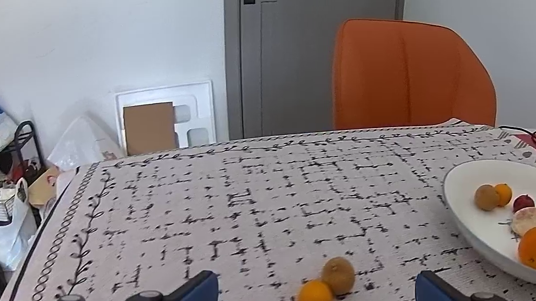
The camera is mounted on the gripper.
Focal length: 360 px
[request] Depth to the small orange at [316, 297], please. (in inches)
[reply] 9.4 inches
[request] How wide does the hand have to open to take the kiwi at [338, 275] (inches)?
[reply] 1.1 inches
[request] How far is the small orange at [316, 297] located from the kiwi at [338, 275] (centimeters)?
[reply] 2.5 centimeters
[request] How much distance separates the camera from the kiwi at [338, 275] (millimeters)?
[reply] 255 millimeters
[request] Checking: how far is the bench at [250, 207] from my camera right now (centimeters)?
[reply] 35.8 centimeters
